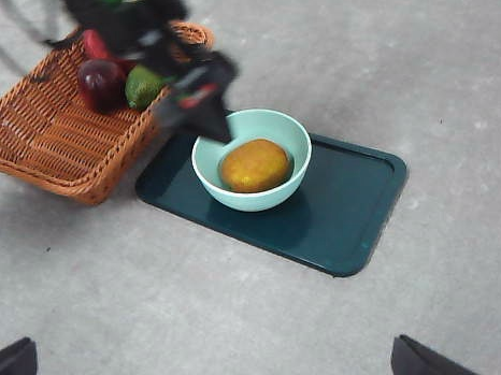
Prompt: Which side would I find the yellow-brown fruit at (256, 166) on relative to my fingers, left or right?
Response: right

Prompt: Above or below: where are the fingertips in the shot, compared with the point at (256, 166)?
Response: below

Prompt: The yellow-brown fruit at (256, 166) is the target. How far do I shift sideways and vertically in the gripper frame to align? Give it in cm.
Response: right by 4.3 centimetres, then down by 3.8 centimetres

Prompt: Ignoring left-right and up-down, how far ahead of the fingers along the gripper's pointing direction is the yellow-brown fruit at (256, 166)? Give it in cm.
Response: roughly 37.5 centimetres

